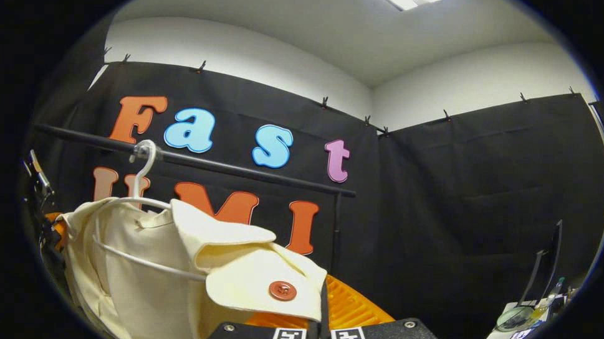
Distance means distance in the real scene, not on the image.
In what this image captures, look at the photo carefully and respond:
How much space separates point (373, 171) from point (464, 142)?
2.264 feet

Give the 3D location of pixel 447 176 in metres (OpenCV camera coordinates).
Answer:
(0.889, 0.035, 0.987)

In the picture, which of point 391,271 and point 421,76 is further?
point 421,76

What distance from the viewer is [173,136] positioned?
2.432ft

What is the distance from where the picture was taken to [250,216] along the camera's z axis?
0.831m

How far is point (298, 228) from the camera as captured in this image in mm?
930

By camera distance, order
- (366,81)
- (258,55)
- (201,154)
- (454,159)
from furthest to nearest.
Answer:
(366,81), (258,55), (454,159), (201,154)

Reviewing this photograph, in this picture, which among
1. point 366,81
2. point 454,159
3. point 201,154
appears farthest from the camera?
point 366,81

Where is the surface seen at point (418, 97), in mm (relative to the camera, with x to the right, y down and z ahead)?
(1312, -975, 1866)

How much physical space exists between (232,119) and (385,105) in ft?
6.707

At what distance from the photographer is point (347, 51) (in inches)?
81.10

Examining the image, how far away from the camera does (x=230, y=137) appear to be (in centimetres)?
88.0

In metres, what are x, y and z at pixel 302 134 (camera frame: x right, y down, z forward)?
(-0.001, -0.219, 1.084)

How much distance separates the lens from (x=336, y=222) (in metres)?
0.436

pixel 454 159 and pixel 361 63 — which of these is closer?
pixel 454 159

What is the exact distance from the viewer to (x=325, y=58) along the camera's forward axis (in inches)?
88.13

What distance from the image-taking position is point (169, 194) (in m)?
0.680

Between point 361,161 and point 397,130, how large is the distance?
490mm

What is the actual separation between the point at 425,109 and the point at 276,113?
1666 mm

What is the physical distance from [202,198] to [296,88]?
1.682 m

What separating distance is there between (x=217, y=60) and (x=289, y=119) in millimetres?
1301

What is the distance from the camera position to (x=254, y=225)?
0.830 m

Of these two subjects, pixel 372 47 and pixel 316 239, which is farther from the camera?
pixel 372 47
